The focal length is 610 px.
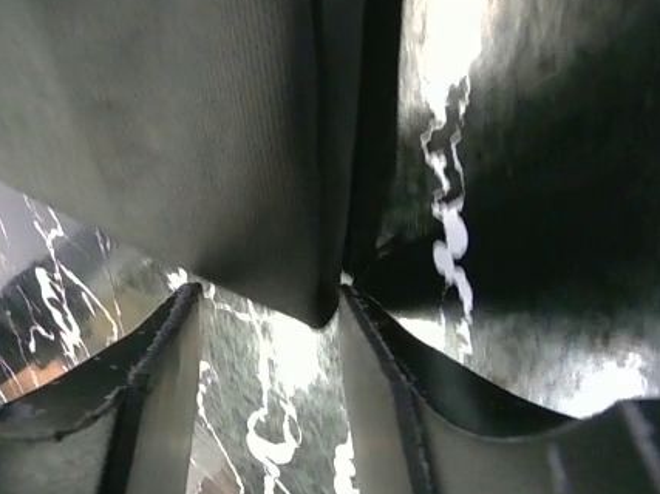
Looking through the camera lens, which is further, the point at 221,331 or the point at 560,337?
the point at 221,331

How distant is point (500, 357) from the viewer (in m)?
0.136

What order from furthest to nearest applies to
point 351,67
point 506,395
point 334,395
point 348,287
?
point 334,395, point 348,287, point 351,67, point 506,395

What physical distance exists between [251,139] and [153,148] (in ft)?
0.099

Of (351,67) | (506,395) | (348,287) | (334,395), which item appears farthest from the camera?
(334,395)

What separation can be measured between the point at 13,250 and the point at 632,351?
26.5 centimetres

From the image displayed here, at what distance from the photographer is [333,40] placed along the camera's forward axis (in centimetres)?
10.6

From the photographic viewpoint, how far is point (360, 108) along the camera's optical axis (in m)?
0.122

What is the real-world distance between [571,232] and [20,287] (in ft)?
0.909

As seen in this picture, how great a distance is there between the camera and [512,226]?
11.7 cm

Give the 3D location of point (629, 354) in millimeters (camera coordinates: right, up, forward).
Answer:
(55, -20, 117)

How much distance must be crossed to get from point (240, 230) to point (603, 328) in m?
0.075

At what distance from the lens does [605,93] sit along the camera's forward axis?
0.095m

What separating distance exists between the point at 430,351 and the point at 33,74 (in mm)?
122

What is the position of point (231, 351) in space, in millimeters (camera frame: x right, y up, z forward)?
(-33, -35, 203)

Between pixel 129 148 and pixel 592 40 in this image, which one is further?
pixel 129 148

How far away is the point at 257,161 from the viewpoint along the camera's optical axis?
4.71 inches

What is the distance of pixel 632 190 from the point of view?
10.0 centimetres

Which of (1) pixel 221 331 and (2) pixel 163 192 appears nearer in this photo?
(2) pixel 163 192

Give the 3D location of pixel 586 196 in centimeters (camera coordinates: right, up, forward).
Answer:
(4.3, 0.9, 10.5)

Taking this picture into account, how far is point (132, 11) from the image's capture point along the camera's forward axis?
0.395ft

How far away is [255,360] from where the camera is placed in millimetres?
196

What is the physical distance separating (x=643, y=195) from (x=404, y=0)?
5.1cm
